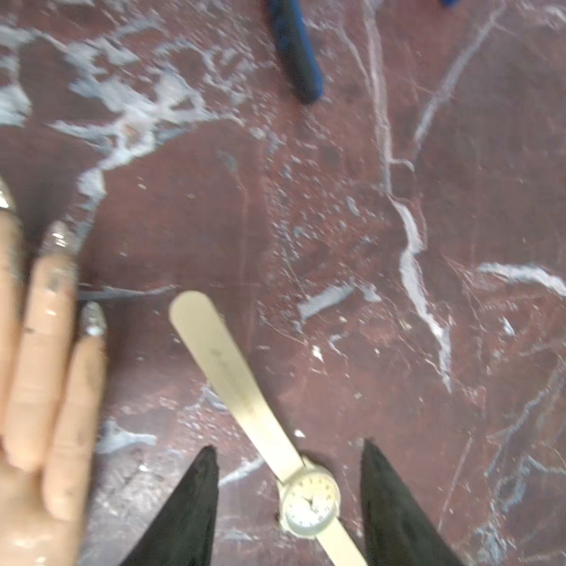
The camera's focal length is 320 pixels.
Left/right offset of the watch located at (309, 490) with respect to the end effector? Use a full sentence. Measured left/right from the fingertips, the watch located at (309, 490) sits 1.0 cm right.
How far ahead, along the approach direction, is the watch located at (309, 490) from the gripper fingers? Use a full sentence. Counting only the direction the gripper points, the watch located at (309, 490) is ahead of the jaw tips by 4.0 cm.
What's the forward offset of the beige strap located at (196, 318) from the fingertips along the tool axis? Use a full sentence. Measured along the approach axis, the fingertips are short of the beige strap located at (196, 318) by 6.4 cm.
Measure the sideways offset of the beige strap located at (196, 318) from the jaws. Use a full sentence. The lateral shift required before the jaws line up with the beige strap located at (196, 318) is 4.5 cm left.
